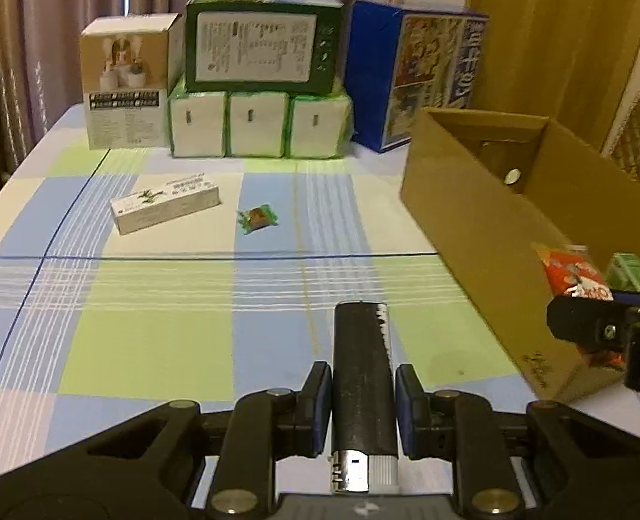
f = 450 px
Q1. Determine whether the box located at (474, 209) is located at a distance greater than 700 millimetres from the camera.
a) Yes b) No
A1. b

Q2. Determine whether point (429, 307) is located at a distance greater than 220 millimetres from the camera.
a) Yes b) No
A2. a

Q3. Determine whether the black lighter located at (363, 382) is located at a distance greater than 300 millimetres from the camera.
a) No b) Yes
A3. a

